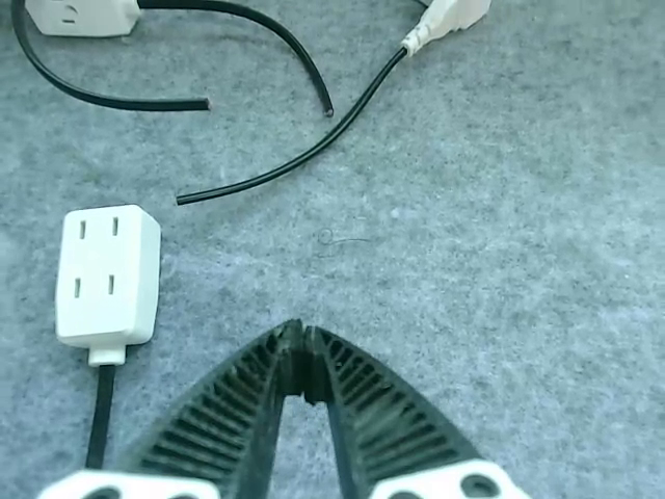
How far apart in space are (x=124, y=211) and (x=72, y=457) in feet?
0.279

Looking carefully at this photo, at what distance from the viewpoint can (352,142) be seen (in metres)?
0.211

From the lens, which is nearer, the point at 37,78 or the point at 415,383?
the point at 415,383

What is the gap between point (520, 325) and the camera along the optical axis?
0.174 m

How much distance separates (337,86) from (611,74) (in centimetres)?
13.3

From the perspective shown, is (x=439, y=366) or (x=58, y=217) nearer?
(x=439, y=366)

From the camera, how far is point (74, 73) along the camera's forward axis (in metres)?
0.232

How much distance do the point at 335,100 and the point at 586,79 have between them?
0.122 metres

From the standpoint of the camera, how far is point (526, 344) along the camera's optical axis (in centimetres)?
17.1

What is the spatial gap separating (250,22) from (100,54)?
78 millimetres

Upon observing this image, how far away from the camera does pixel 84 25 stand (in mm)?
231

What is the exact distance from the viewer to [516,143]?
0.690ft

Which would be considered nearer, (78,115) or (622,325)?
(622,325)

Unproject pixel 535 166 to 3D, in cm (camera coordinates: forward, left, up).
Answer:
(20.5, -8.3, 3.6)

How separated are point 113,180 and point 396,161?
123mm

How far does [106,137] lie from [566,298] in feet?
0.681

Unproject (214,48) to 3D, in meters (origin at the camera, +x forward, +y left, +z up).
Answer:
(0.238, 0.066, 0.102)

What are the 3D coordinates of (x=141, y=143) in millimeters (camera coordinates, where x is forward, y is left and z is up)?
(212, 91, 48)

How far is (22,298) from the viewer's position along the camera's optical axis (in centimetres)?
18.0

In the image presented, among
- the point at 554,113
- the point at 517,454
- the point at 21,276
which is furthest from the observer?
the point at 554,113

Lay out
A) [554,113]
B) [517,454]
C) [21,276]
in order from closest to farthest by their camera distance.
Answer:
1. [517,454]
2. [21,276]
3. [554,113]

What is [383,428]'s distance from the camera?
9.0 cm

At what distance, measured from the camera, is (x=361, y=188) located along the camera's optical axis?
0.200 meters
